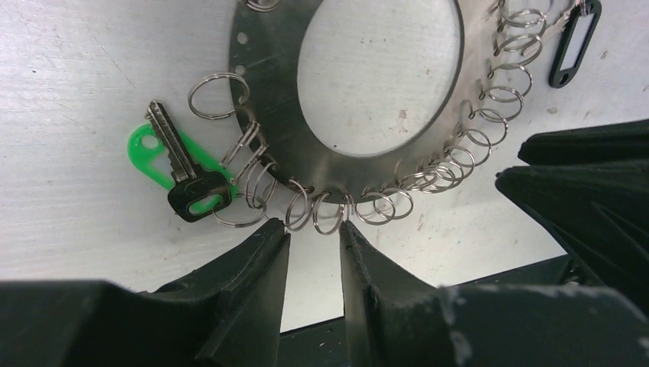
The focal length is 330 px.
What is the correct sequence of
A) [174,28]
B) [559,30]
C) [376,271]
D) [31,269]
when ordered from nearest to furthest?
[376,271] → [174,28] → [31,269] → [559,30]

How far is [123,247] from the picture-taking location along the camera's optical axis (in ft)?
0.472

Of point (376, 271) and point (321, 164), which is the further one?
point (321, 164)

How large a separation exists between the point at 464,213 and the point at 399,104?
0.372 ft

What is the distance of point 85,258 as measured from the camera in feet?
0.458

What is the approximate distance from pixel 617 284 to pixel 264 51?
162 mm

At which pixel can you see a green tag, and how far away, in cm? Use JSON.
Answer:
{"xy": [202, 155], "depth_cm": 13.6}

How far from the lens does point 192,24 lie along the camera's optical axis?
112mm

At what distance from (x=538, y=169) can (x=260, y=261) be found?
11.7cm

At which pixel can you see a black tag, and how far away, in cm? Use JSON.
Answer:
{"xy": [574, 42], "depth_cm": 19.0}

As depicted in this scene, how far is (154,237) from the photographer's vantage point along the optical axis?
14.8 cm

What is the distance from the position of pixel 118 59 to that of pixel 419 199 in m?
0.169

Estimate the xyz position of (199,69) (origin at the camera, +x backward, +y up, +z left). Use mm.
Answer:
(-120, 43, 45)

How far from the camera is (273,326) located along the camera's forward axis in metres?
0.116

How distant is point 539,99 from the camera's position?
0.206 m

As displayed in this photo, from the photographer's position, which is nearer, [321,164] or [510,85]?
[321,164]

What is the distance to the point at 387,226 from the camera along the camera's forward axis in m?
0.210

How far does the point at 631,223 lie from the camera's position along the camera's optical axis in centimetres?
11.4

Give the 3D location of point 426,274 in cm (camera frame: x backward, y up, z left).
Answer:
(-25.9, -6.8, -8.2)
